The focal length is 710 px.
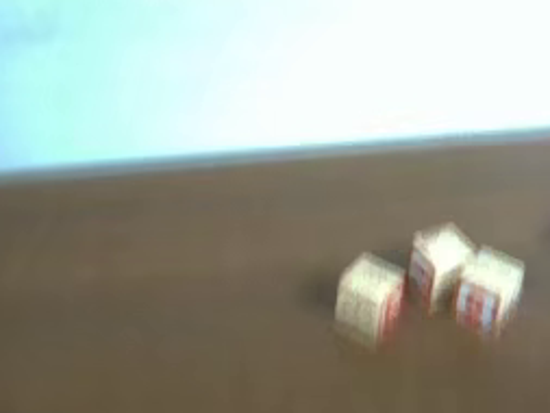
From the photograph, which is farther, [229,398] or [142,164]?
[142,164]

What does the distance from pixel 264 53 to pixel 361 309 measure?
0.745ft

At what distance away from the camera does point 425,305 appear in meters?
0.46

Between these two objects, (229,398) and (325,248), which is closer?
(229,398)

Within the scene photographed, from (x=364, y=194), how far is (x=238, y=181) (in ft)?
0.33

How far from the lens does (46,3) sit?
1.659ft

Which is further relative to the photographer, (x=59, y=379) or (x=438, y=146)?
(x=438, y=146)

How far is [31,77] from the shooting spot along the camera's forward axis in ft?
1.76

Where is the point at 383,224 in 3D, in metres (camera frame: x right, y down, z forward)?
(0.079, 0.014, 0.531)

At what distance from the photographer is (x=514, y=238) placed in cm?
52.1

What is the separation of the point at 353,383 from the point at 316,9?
0.28m

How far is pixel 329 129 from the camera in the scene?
2.008 ft

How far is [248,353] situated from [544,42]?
1.185ft

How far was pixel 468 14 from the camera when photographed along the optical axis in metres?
0.57

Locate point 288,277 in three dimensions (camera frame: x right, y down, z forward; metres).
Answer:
(0.008, 0.049, 0.483)

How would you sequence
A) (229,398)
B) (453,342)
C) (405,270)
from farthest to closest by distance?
(405,270)
(453,342)
(229,398)

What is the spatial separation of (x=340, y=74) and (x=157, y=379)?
296 mm

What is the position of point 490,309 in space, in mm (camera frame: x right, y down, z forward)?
(132, 64, 445)

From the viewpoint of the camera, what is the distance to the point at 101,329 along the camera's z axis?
0.44 metres

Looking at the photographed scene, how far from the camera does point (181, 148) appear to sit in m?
0.60

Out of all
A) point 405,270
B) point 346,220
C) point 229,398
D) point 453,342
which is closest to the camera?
point 229,398

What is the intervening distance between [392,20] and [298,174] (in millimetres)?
137

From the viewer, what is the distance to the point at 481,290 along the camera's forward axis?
1.448 feet
